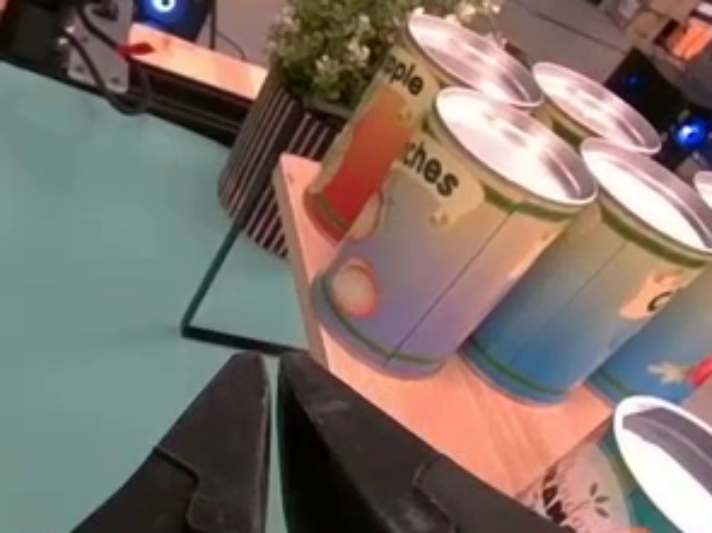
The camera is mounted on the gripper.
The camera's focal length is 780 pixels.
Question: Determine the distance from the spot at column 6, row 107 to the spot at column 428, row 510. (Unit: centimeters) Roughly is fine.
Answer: Close to 60 centimeters.

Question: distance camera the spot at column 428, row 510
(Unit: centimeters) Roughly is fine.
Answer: 7 centimeters from the camera.

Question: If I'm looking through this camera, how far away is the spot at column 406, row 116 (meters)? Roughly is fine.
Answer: Depth: 0.34 meters.

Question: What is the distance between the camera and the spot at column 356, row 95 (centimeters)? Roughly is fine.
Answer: 53 centimeters, roughly.

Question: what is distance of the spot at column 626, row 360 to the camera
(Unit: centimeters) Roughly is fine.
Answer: Roughly 38 centimeters from the viewpoint.

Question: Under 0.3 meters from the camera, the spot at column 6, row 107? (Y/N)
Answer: N

